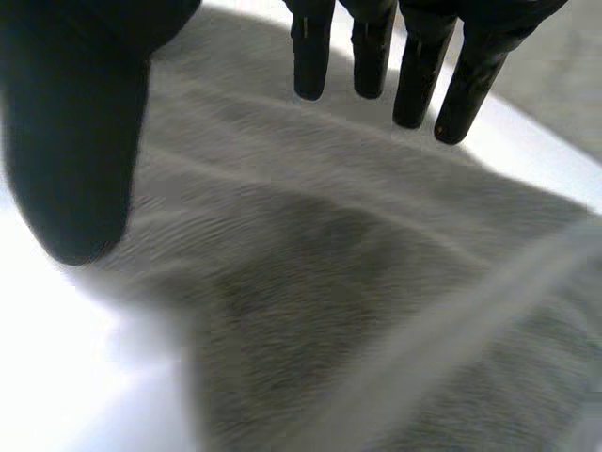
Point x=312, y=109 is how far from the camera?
About 475 mm.

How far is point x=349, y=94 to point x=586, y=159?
roughly 367 mm

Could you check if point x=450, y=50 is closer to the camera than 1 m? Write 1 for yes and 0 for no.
1

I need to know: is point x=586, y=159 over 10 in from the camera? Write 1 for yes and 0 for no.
1

